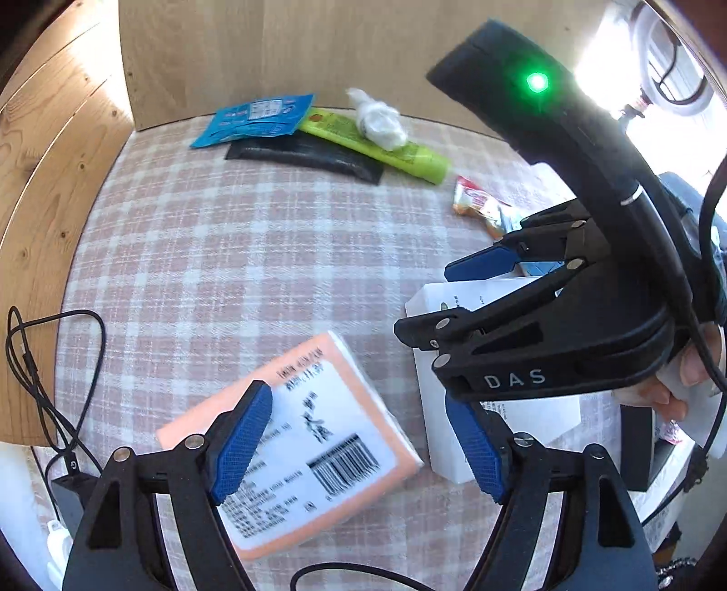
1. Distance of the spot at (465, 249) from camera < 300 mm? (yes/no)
yes
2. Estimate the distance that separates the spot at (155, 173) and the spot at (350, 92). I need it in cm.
They're about 20.2 cm apart.
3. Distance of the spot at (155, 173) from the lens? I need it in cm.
Estimated at 19.3 cm.
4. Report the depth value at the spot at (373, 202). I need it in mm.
It's 214 mm away.
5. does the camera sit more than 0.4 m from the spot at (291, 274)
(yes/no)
no
